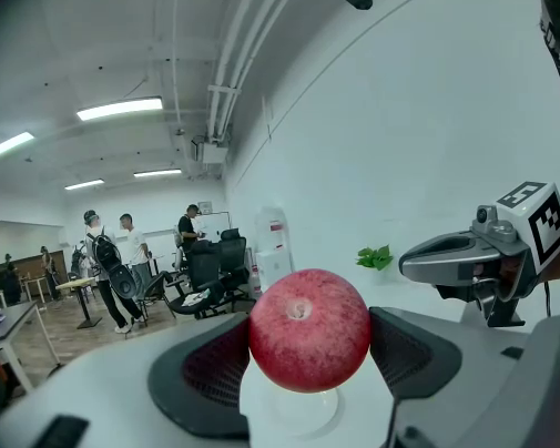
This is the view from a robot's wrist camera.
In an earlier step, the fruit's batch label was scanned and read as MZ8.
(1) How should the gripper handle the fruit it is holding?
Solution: It should hold the fruit firmly enough to prevent slipping, yet gently enough to avoid bruising it.
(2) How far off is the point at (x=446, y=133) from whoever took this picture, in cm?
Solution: ~41.0 centimeters
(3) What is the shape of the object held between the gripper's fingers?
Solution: The held object is roundish, close to a sphere.
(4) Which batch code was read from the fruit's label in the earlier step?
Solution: Batch code MZ8
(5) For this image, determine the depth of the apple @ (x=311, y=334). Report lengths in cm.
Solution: ~6.6 centimeters
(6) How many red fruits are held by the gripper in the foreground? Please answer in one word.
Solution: One
